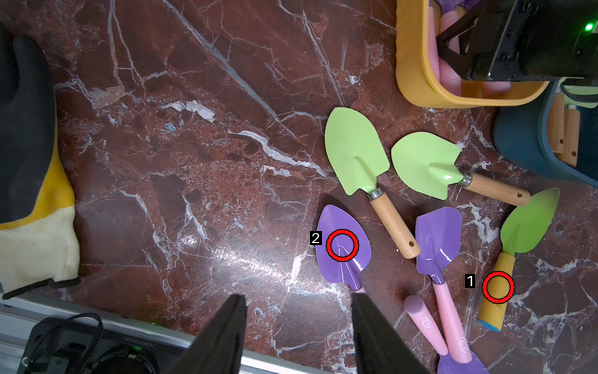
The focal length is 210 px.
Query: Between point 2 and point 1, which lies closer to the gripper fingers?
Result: Point 2
